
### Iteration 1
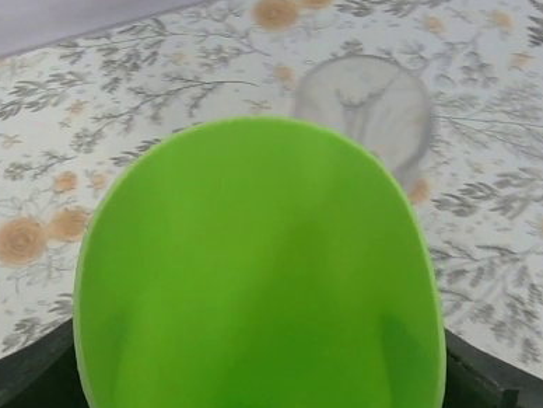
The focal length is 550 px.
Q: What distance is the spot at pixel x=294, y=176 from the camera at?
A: 13.7 cm
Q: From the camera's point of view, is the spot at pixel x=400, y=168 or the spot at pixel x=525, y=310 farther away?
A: The spot at pixel x=525, y=310

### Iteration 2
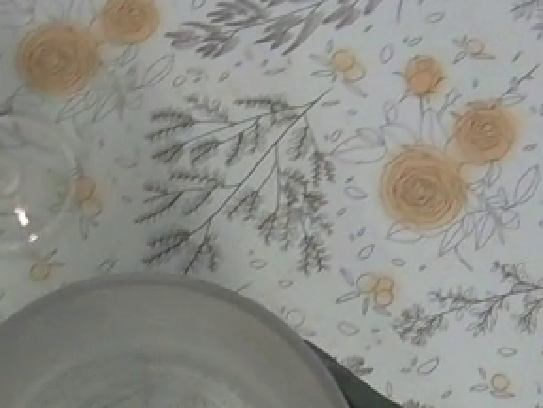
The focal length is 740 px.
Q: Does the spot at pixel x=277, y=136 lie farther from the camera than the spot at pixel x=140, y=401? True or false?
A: True
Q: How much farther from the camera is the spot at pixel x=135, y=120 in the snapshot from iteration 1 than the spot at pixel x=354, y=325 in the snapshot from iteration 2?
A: 12.1 cm
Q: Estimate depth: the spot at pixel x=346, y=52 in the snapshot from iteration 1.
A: 48.2 cm
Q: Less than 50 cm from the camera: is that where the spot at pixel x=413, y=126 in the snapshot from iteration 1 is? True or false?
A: True
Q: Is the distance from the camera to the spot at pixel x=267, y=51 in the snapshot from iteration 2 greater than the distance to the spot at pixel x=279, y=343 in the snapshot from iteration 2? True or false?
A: True
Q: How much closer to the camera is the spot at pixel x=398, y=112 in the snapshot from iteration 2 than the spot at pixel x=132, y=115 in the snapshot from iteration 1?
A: 9.4 cm
